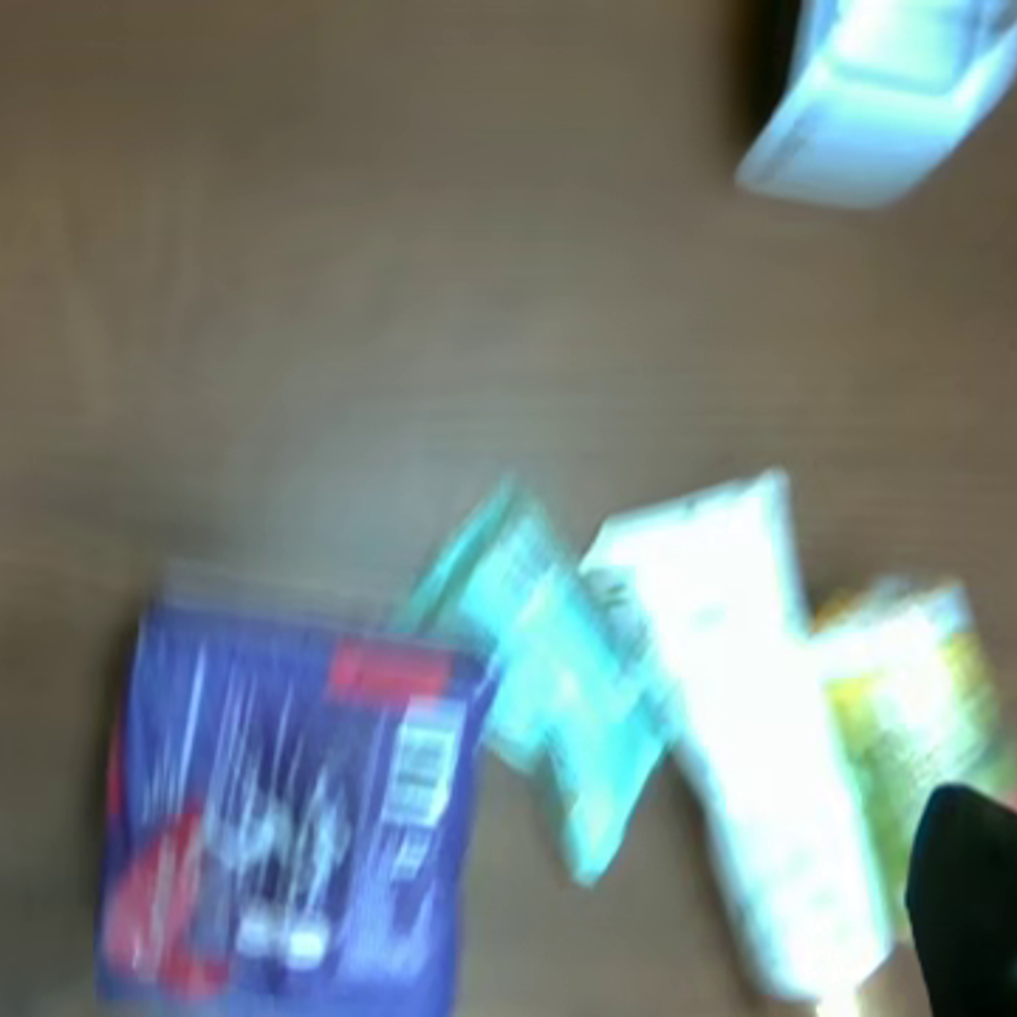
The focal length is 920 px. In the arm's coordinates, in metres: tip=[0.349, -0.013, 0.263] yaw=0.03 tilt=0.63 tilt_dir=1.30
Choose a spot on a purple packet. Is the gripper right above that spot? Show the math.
Purple packet: at (292, 752)
Where the gripper would land: (271, 705)
Gap right in the picture ≈ 0.007 m
Gap up in the picture ≈ -0.014 m
Picture right, in the arm's axes = (cos(yaw), sin(yaw)) = (cos(0.03), sin(0.03)) = (1.000, 0.030)
Picture up, in the arm's axes = (-sin(yaw), cos(yaw)) = (-0.030, 1.000)
Move = gap right × picture right + gap up × picture up = 0.007 × (1.000, 0.030) + (-0.014) × (-0.030, 1.000) = (0.007, -0.014) m
Goal = tip + move = (0.349, -0.013) + (0.007, -0.014) = (0.356, -0.027) m
Length of the move = √(0.007² + (-0.014)²) = 0.016 m
Lined up (within 0.02 m)? 0.016 < 0.02, so yes
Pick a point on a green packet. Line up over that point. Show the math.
Green packet: at (501, 594)
Where the gripper would land: (271, 705)
Gap right in the picture ≈ 0.090 m
Gap up in the picture ≈ 0.040 m
Picture right, in the arm's axes = (cos(yaw), sin(yaw)) = (cos(0.03), sin(0.03)) = (1.000, 0.030)
Picture up, in the arm's axes = (-sin(yaw), cos(yaw)) = (-0.030, 1.000)
Move = gap right × picture right + gap up × picture up = 0.090 × (1.000, 0.030) + 0.040 × (-0.030, 1.000) = (0.089, 0.043) m
Goal = tip + move = (0.349, -0.013) + (0.089, 0.043) = (0.438, 0.030) m
Length of the move = √(0.089² + 0.043²) = 0.099 m
Lined up before the move (within 0.02 m)? 0.099 ≥ 0.02, so no
